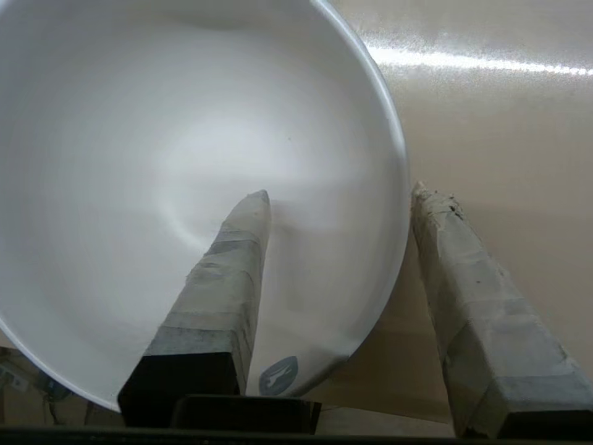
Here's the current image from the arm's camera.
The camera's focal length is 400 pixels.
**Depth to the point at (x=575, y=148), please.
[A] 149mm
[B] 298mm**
A

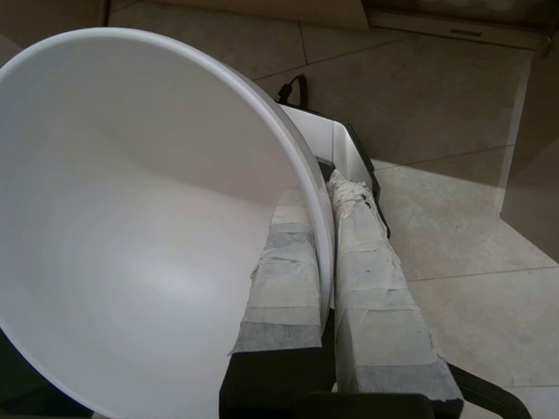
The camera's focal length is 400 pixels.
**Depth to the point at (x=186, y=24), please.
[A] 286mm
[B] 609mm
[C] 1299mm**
C

